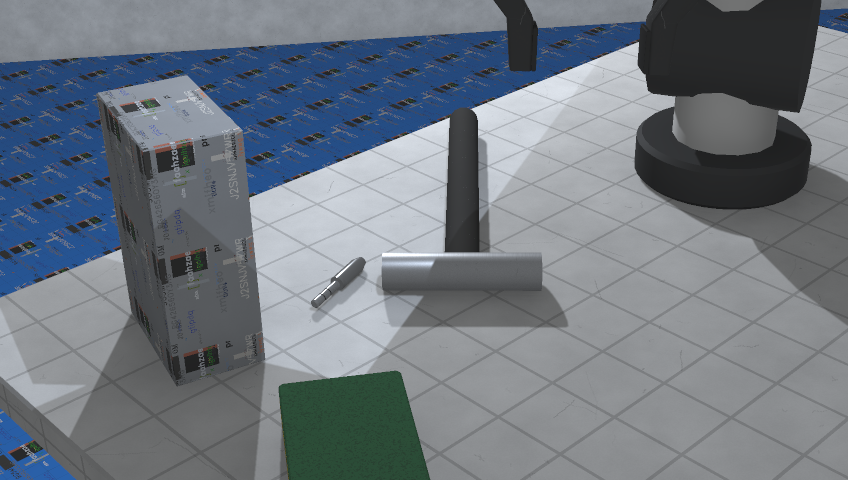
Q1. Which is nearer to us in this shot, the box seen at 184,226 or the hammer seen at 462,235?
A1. box

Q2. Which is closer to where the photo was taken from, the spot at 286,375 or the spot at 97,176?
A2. spot at 286,375

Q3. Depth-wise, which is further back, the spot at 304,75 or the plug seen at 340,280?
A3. spot at 304,75

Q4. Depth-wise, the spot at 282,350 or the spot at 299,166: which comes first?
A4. spot at 282,350

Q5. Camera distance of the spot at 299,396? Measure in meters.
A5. 0.693

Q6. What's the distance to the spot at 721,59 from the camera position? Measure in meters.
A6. 0.899

